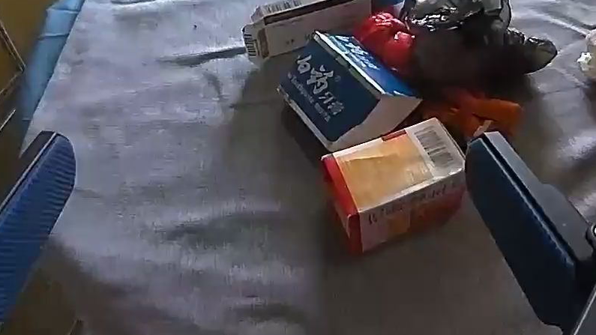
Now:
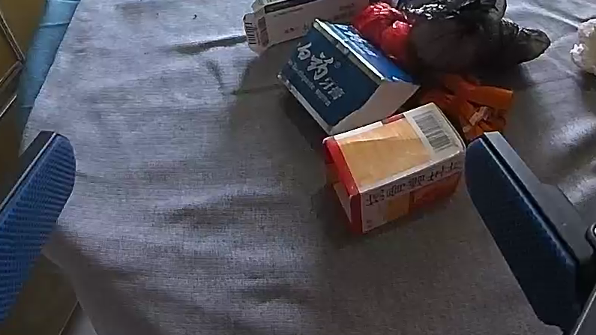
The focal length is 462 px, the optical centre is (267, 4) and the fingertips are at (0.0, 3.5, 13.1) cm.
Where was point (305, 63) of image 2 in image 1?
[304, 76]
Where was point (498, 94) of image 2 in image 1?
[504, 108]
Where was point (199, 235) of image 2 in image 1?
[197, 253]
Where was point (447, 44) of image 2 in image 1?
[451, 56]
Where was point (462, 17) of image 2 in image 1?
[466, 28]
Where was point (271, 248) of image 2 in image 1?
[268, 267]
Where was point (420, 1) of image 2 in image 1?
[422, 11]
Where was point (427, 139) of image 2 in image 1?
[429, 155]
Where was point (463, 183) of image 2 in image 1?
[465, 198]
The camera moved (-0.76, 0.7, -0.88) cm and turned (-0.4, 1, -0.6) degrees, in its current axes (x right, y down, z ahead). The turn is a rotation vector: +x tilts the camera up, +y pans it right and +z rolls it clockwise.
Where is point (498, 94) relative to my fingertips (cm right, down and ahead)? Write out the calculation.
Same point in image 1: (504, 108)
Lens distortion: too large to triangulate
Depth by eye ≈ 30.4 cm
Right of the camera ≈ 17.0 cm
Down from the camera ≈ 6.7 cm
Offset = (right, down, depth) − fingertips = (17.0, 6.7, 30.4) − (0.0, 3.5, 13.1) = (17.0, 3.2, 17.3) cm
If I closed now, would that point be between the fingertips? no
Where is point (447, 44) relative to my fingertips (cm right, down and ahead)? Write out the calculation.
Same point in image 1: (451, 56)
Lens distortion: too large to triangulate
Depth by eye ≈ 32.3 cm
Right of the camera ≈ 13.4 cm
Down from the camera ≈ 3.0 cm
Offset = (right, down, depth) − fingertips = (13.4, 3.0, 32.3) − (0.0, 3.5, 13.1) = (13.4, -0.5, 19.2) cm
If I closed now, would that point be between the fingertips? no
